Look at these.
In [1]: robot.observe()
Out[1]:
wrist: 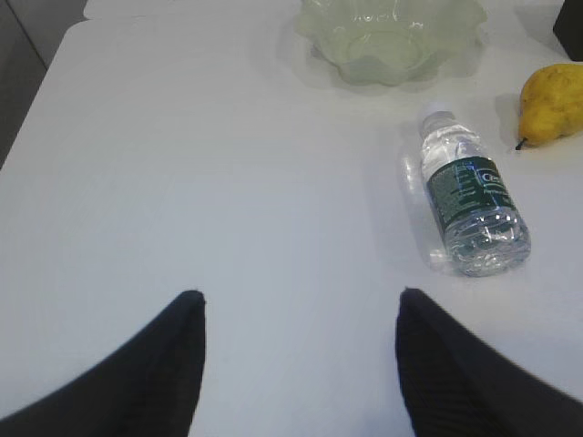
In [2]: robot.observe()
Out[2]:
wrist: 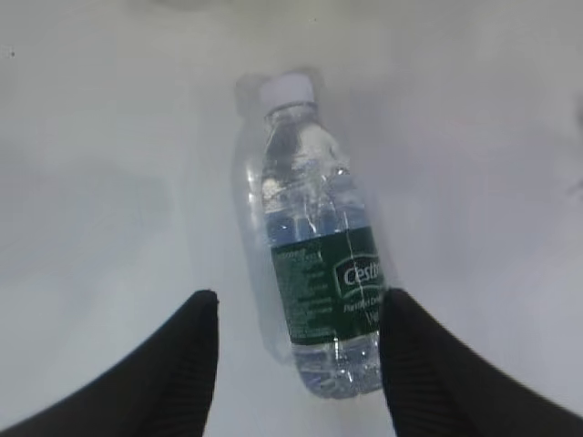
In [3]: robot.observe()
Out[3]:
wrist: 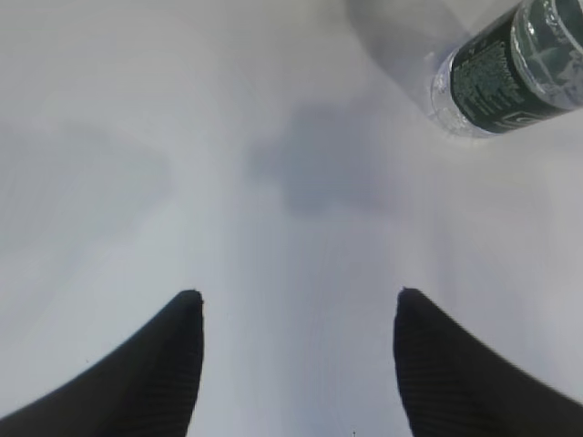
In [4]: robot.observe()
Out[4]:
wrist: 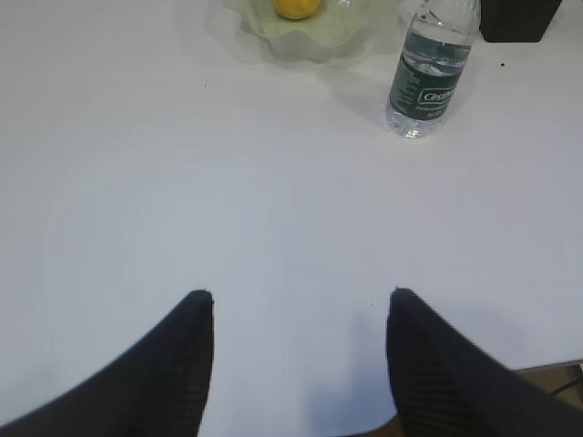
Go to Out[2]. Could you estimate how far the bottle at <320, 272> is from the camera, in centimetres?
23.0 cm.
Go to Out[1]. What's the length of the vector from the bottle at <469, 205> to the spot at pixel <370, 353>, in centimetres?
13.7 cm.
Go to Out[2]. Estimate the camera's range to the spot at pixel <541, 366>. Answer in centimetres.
29.8 cm.
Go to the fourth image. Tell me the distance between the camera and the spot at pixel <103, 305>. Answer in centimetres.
34.7 cm.
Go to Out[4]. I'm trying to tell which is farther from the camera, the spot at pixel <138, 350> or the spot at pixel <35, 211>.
The spot at pixel <35, 211>.
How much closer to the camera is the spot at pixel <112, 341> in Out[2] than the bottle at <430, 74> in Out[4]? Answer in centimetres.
13.2 cm.
